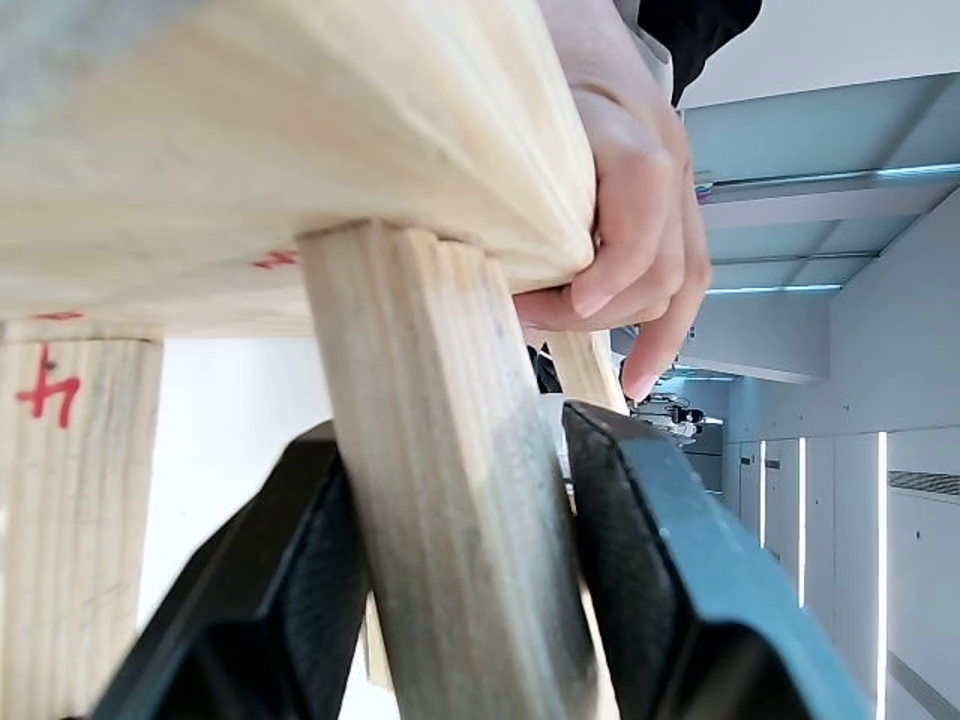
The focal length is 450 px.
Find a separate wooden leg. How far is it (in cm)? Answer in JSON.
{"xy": [441, 431], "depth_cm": 6.3}
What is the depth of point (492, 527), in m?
0.063
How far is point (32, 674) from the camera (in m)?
0.100
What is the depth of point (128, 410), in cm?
12.4
